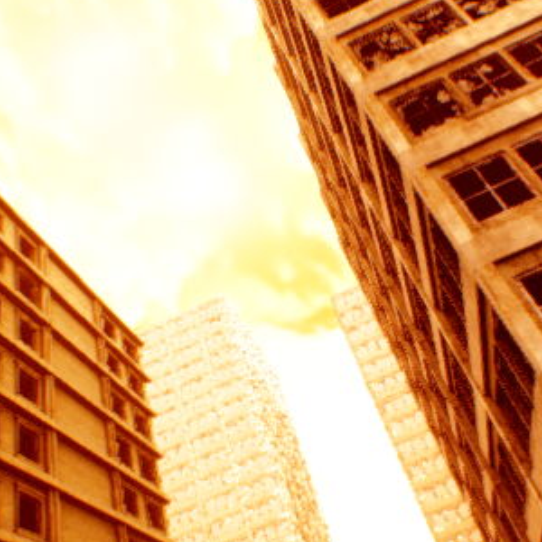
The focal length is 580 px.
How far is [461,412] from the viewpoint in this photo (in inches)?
737

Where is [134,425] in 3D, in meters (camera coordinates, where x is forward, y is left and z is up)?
(33.62, 7.96, -9.31)

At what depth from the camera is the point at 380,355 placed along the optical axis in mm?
72462

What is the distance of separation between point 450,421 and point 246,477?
5034 centimetres

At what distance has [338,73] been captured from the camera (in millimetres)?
16927

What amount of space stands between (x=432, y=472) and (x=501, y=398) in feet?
174

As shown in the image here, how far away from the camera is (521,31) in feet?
46.9

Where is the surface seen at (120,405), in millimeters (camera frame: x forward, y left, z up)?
(33664, 8748, -8108)

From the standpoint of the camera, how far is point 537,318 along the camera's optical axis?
9.36 metres

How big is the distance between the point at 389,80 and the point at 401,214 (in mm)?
3430

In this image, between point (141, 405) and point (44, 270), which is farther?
point (141, 405)

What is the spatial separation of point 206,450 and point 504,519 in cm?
5637

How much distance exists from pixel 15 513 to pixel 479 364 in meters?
17.2

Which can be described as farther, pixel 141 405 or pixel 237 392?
pixel 237 392

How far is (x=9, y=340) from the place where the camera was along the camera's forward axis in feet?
82.3

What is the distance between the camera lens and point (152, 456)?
33.9 metres

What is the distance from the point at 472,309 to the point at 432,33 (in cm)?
956

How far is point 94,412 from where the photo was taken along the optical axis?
2979cm

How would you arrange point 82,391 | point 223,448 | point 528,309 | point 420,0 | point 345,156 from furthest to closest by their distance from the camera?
point 223,448 → point 82,391 → point 345,156 → point 420,0 → point 528,309

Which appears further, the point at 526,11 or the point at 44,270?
the point at 44,270

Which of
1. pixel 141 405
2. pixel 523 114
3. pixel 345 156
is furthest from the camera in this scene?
pixel 141 405

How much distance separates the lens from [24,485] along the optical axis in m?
21.4

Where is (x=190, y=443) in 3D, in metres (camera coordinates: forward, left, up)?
(73.74, 10.38, -22.95)
